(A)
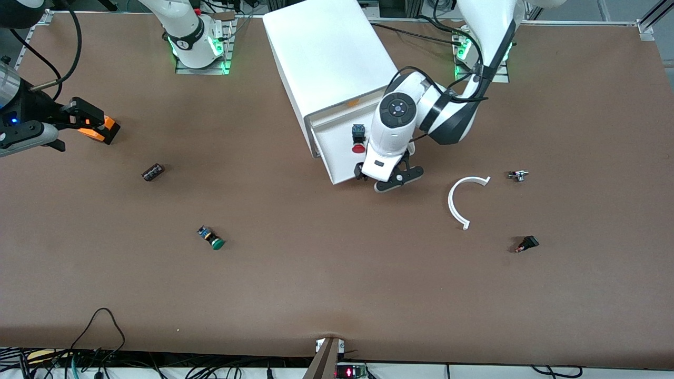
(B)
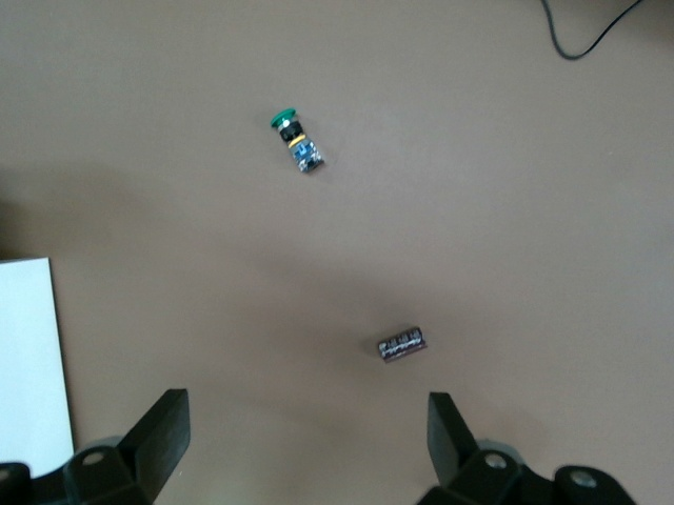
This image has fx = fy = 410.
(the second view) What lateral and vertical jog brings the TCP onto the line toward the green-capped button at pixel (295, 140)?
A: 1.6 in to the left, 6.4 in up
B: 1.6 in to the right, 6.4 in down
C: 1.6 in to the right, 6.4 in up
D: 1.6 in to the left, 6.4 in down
A
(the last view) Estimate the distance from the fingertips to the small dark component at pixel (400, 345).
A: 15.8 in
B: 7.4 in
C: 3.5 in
A
